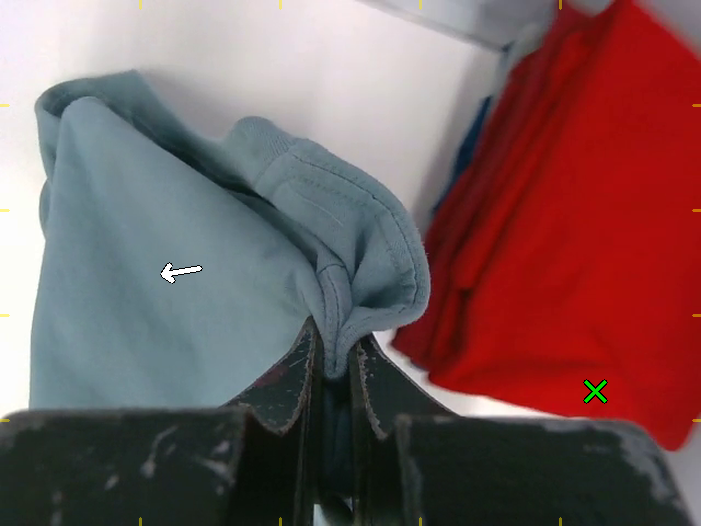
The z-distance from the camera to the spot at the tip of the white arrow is 21 centimeters.
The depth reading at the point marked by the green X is 27 centimeters.
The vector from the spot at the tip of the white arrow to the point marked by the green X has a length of 27 centimeters.
